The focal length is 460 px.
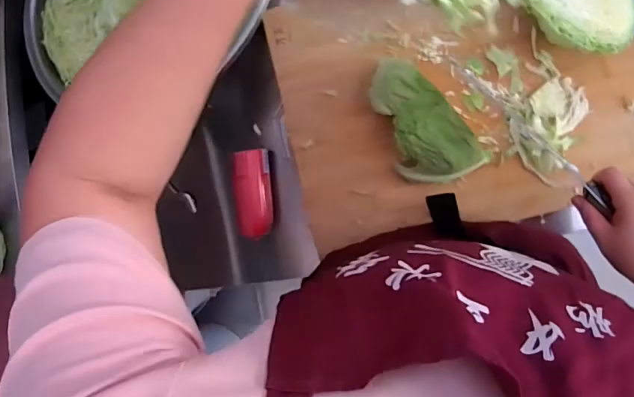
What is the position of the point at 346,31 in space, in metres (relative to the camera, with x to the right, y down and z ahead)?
(0.038, -0.208, 0.549)

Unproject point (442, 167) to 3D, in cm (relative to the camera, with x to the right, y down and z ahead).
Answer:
(13.5, -3.4, 48.5)

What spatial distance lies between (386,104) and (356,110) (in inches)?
2.93

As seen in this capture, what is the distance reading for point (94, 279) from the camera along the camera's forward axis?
20.9 centimetres

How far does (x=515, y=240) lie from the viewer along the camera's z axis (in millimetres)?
420

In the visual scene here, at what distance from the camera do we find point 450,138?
458 mm

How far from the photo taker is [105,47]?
257 mm

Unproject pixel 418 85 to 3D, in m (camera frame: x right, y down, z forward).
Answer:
(0.104, -0.116, 0.458)

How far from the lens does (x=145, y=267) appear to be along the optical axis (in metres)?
0.238

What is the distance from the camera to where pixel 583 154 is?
0.501 metres

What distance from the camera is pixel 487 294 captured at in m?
0.250

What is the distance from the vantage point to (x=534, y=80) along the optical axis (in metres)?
0.512

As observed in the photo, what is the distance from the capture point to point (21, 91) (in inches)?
22.33
